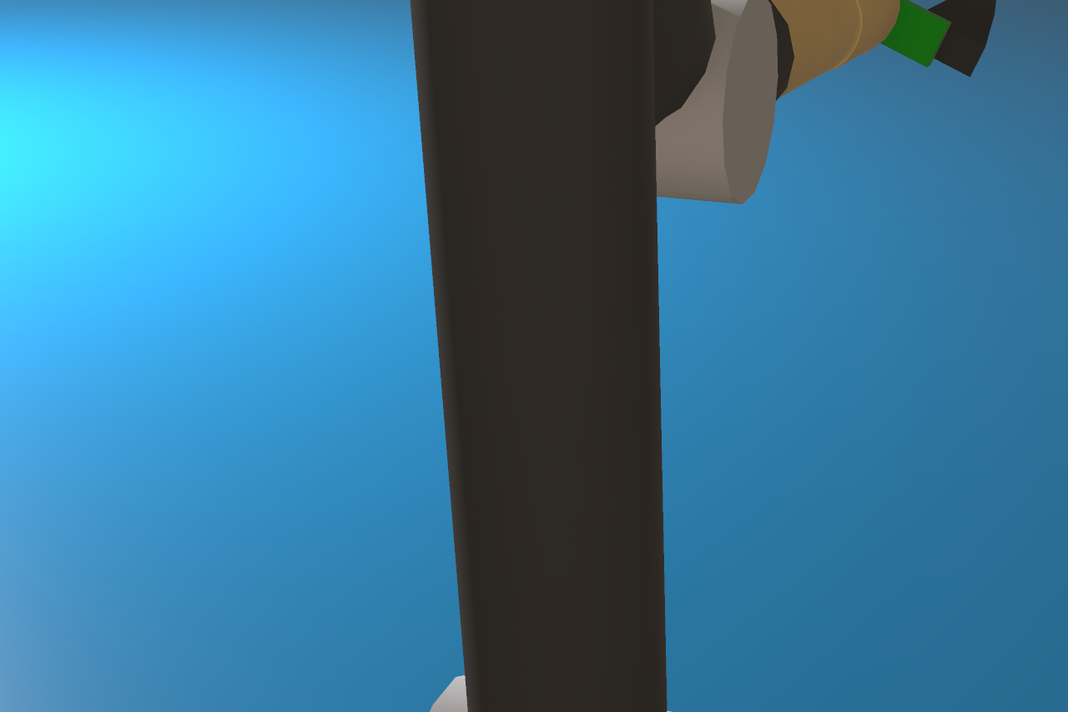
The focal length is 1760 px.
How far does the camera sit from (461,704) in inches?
18.23

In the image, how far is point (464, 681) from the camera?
0.474m

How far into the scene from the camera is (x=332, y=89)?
76.07 inches

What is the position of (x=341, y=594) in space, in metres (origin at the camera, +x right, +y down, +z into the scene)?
(-0.091, 0.113, 0.835)

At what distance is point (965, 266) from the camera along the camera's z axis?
51.40 inches

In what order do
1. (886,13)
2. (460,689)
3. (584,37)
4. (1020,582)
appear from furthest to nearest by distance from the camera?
(1020,582)
(886,13)
(460,689)
(584,37)

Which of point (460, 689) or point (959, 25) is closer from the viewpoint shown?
point (460, 689)

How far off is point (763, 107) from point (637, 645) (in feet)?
0.718

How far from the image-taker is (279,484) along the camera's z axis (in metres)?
0.953

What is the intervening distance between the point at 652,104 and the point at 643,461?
8.2cm

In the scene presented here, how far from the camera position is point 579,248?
1.215 ft

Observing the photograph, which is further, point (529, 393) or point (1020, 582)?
point (1020, 582)

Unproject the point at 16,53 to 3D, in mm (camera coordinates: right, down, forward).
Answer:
(-634, -370, 2155)

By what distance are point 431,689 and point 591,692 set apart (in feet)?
1.130

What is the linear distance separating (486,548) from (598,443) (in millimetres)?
39

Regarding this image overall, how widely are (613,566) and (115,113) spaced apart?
152.3cm

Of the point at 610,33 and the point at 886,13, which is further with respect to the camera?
the point at 886,13

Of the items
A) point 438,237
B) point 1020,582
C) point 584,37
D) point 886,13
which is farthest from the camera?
point 1020,582

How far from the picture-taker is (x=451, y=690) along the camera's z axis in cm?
46.9

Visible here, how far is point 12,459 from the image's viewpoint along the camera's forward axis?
0.989m

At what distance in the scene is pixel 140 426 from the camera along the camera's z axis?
1033 millimetres

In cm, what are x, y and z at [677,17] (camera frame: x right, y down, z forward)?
(3.9, -9.3, 48.5)

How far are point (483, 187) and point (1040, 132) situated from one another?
4.720ft
